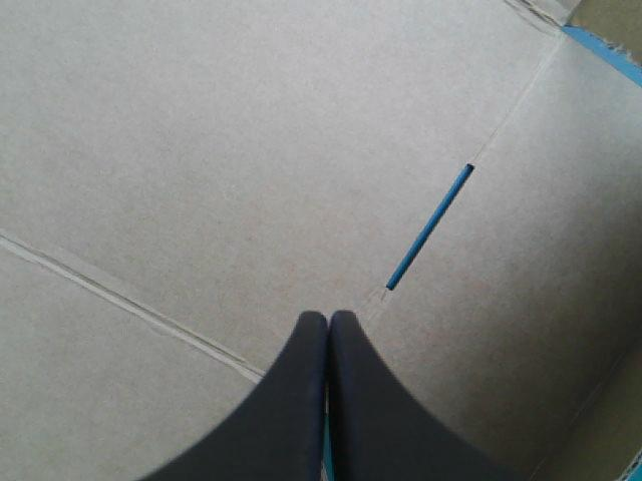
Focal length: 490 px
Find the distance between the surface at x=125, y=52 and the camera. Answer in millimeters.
182mm.
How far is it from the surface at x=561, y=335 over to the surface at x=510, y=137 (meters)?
0.087m.
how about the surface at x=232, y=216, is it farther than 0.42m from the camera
No.
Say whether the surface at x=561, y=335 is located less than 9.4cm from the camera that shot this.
No.
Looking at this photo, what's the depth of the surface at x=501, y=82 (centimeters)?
19.2cm.
